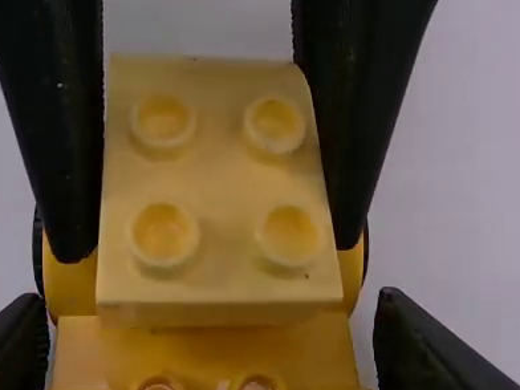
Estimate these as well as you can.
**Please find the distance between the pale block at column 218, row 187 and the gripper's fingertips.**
34 mm

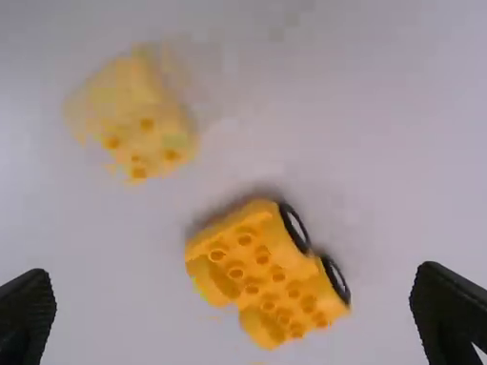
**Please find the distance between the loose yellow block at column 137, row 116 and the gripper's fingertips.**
85 mm

